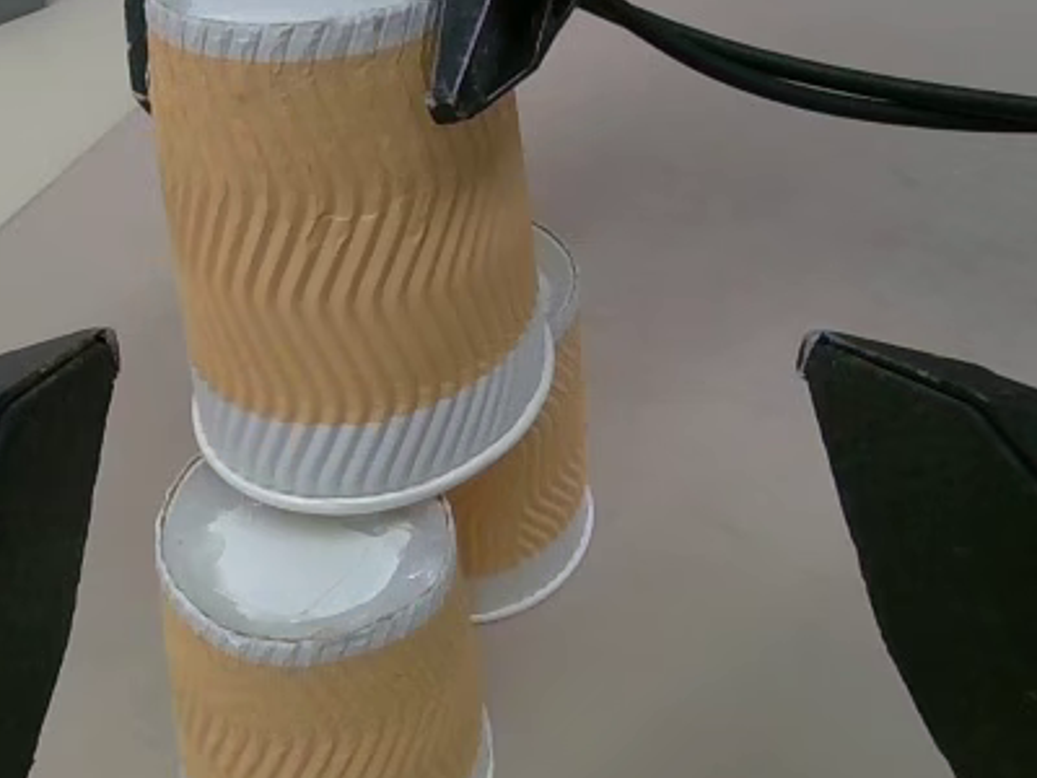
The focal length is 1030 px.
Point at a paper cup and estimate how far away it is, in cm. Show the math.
Position in the image: (335, 753)
Endpoints: (174, 697), (475, 663)
Size in the image = sqrt((475 - 174)^2 + (697 - 663)^2) = 303 px
True size ≈ 5.5 cm
Distance from the camera = focal length * true size / size in the image = 1030 * 5.5 / 303 = 18.7 cm
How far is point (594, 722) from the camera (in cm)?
23.1
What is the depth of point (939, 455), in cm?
7.9
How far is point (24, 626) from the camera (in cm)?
7.6
